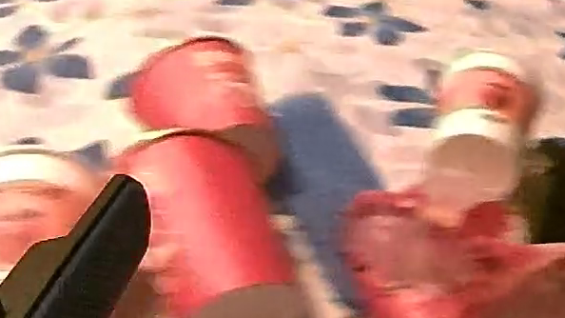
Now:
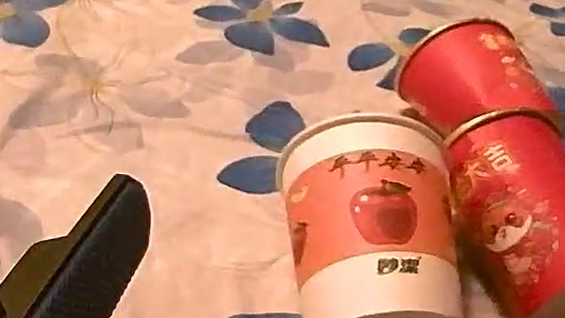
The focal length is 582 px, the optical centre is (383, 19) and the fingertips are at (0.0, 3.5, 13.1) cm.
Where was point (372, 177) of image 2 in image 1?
[7, 204]
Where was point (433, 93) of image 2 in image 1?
[150, 116]
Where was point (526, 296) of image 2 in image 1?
[176, 316]
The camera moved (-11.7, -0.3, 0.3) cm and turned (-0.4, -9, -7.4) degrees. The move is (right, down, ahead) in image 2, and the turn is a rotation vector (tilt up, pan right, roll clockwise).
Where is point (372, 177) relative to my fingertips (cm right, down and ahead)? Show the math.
Same point in image 1: (7, 204)
Lens distortion: too large to triangulate
Depth by eye ≈ 19.9 cm
Right of the camera ≈ -0.4 cm
Down from the camera ≈ 5.6 cm
Offset = (right, down, depth) - fingertips = (-0.4, 5.6, 19.9) - (0.0, 3.5, 13.1) = (-0.4, 2.1, 6.8) cm
Is that point where the fingertips would close? no
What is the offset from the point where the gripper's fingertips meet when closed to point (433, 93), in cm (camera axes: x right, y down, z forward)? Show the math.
Same point in image 1: (150, 116)
Lens distortion: too large to triangulate
Depth by eye ≈ 32.8 cm
Right of the camera = (x - centre x) * depth / focal length = (433 - 383) * 32.8 / 582 = 2.8 cm
Down from the camera = (y - centre y) * depth / focal length = (93 - 19) * 32.8 / 582 = 4.2 cm
Offset = (right, down, depth) - fingertips = (2.8, 4.2, 32.8) - (0.0, 3.5, 13.1) = (2.8, 0.7, 19.7) cm
Is that point where the fingertips would close? no
